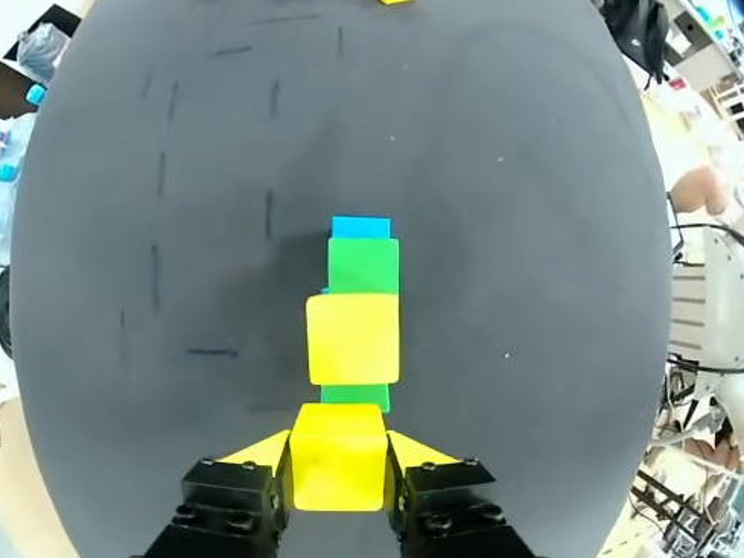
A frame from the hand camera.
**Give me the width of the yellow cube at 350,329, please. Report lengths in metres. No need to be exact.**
About 0.03 m.

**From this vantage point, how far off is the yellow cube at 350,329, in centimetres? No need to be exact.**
About 10 cm.

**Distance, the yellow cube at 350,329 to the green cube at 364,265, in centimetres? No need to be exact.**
About 4 cm.

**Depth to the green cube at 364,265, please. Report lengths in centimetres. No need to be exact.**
About 13 cm.

